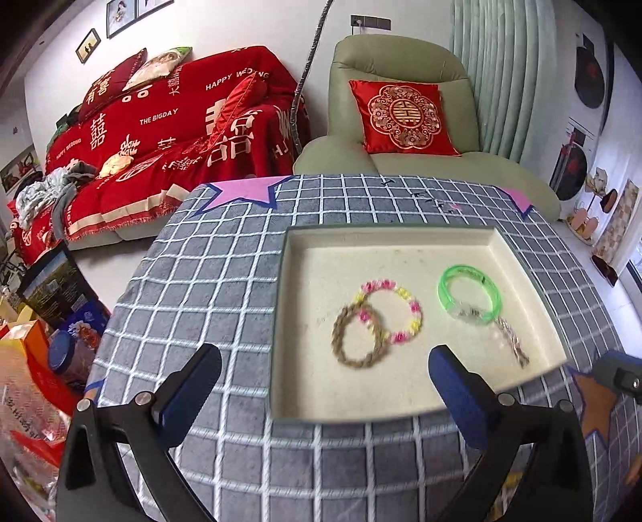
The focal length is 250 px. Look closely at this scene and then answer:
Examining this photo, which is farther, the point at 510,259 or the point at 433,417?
the point at 510,259

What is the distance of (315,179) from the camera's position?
1.441 feet

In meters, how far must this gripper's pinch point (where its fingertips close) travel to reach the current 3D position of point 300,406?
0.082

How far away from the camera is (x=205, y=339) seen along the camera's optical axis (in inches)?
8.47

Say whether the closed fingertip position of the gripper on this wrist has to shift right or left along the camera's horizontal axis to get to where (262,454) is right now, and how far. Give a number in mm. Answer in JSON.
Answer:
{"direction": "left", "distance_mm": 46}

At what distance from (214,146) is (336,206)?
63.2 cm

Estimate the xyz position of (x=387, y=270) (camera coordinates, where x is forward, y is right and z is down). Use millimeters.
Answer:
(269, 70, -5)

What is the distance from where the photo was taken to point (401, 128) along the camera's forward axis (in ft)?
2.654

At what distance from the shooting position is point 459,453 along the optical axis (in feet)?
0.443

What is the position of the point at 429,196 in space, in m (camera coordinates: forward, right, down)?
(0.391, 0.186, -0.138)

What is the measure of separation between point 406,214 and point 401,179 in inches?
5.01

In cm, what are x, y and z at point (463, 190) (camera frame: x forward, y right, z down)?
(41.7, 27.9, -16.7)

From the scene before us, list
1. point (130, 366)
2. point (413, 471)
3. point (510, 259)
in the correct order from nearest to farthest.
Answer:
point (413, 471) < point (130, 366) < point (510, 259)

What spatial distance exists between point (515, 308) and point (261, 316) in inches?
11.25

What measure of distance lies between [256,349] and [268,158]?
71.2 cm

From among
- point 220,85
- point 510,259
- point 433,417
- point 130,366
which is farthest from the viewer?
point 220,85

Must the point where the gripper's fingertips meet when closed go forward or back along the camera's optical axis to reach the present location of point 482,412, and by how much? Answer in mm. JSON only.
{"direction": "back", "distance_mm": 73}

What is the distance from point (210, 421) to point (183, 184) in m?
0.909

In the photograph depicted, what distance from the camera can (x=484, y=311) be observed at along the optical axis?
0.731 ft

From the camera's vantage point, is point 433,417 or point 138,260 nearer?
point 433,417

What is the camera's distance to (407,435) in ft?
0.501

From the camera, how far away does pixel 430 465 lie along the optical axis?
0.133m

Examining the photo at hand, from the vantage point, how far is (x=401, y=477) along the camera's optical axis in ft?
0.425

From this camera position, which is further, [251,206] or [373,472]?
[251,206]

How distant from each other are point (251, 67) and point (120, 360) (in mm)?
1461

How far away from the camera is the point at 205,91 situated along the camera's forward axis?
1002mm

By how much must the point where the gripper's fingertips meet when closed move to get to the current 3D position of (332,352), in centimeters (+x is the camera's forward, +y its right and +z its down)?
(7.4, 0.8, 3.2)
